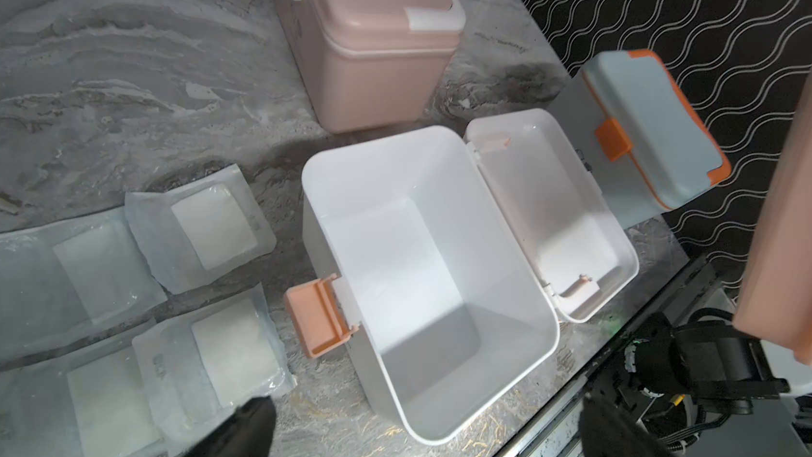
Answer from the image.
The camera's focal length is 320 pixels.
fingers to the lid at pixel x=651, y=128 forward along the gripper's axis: 0.352 m
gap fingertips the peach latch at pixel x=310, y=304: 0.145 m
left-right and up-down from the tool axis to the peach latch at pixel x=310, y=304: left by 0.080 m, down by 0.047 m
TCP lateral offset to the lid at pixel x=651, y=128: right by 0.274 m
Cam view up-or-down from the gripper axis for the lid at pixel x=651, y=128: up
